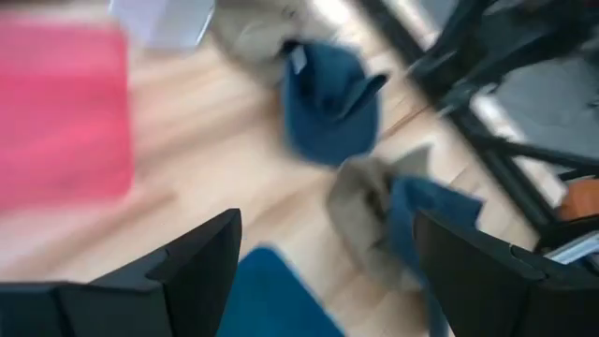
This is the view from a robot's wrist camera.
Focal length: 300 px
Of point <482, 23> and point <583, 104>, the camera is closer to point <482, 23>.
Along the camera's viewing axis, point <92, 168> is 33.5 cm out.
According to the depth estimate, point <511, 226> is 58.0 cm from the camera.
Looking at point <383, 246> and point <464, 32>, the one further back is point <383, 246>.
